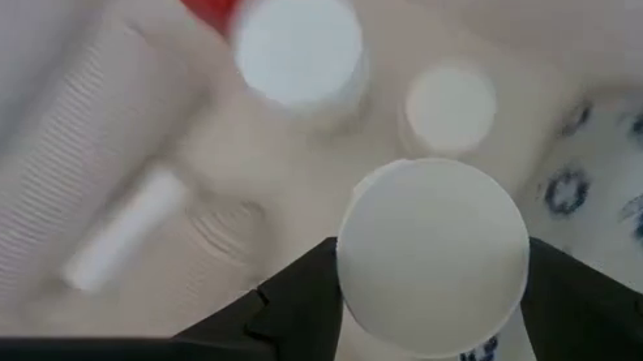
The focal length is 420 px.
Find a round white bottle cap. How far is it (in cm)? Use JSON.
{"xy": [450, 101], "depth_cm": 16.8}
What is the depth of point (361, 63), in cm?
14.7
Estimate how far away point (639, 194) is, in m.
0.174
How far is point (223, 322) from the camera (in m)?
0.065
